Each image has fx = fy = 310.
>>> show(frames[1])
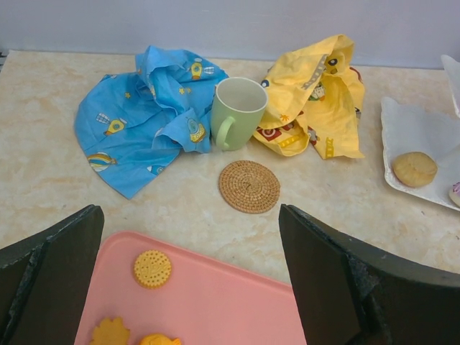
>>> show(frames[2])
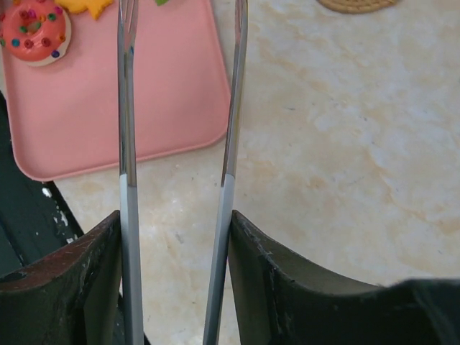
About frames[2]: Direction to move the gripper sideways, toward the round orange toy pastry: left.
